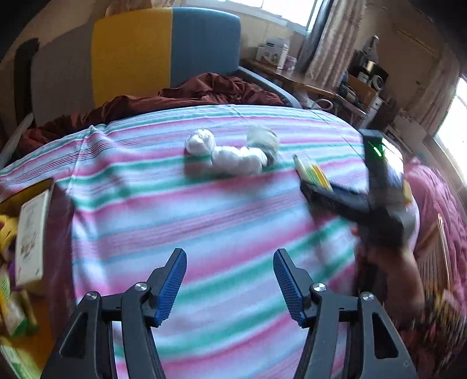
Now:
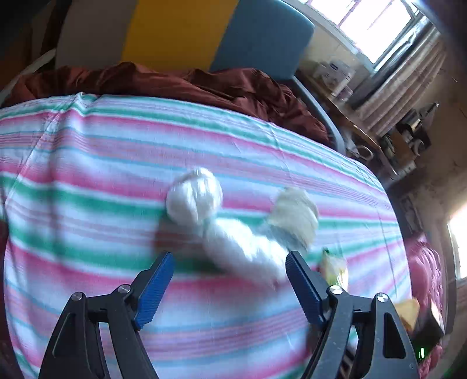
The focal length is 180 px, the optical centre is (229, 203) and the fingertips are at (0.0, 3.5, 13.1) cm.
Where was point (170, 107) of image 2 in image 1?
[162, 114]
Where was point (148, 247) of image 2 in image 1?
[182, 175]
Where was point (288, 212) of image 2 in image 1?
[254, 136]
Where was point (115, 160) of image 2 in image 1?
[143, 146]
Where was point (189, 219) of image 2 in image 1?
[200, 149]
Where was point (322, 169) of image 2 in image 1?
[279, 119]
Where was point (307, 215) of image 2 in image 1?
[266, 134]
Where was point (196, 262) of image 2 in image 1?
[212, 175]
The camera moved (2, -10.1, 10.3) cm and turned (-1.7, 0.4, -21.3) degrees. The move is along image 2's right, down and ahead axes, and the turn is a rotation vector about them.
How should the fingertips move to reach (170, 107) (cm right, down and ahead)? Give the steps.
In image 1: (162, 114)
Lens distortion: too large to triangulate
Depth ~ 21.9 cm
Right of the camera ~ -8.3 cm
Down from the camera ~ -13.7 cm
Offset = (right, down, depth) - fingertips = (-8.3, -13.7, 21.9) - (0.0, 3.5, 13.1) = (-8.3, -17.2, 8.8) cm
Is that point where the fingertips would close? no
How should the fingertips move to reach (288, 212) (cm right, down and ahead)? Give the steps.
In image 1: (254, 136)
Lens distortion: too large to triangulate
Depth ~ 16.2 cm
Right of the camera ~ 5.6 cm
Down from the camera ~ 0.8 cm
Offset = (right, down, depth) - fingertips = (5.6, 0.8, 16.2) - (0.0, 3.5, 13.1) = (5.6, -2.7, 3.1) cm
Is that point where the fingertips would close? no
